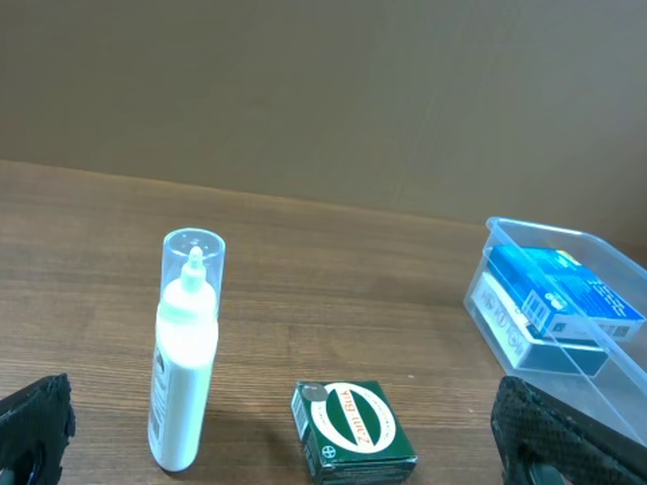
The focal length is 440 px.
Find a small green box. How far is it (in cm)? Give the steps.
Pixel: (357, 449)
Opposite edges: (298, 433), (403, 433)
Size in pixels = 403 − 298 = 105 px
Physical size ≈ 6.7 cm
Depth = focal length × physical size / size in pixels = 440 × 6.7 / 105 = 28.1 cm
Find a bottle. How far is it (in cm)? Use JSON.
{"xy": [193, 260], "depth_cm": 19.3}
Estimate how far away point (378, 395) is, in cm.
30.4
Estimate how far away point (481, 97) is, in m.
0.584
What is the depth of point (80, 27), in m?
0.496
